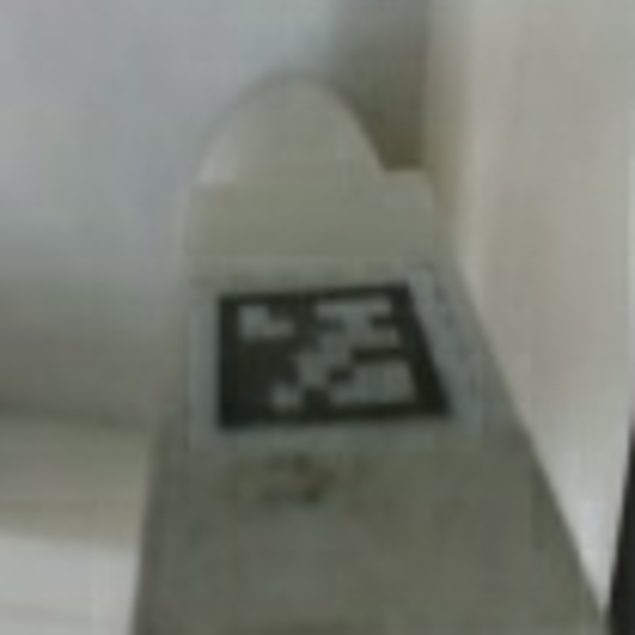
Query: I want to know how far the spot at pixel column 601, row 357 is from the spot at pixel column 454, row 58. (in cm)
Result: Straight line: 3.1 centimeters.
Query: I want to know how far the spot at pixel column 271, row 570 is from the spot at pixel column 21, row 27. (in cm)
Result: Straight line: 9.7 centimeters.
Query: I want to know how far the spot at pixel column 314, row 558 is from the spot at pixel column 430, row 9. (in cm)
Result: Straight line: 9.2 centimeters.
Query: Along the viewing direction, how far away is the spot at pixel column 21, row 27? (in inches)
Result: Estimated at 5.8 inches.
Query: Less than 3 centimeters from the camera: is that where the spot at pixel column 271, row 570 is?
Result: no
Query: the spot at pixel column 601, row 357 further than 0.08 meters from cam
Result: yes
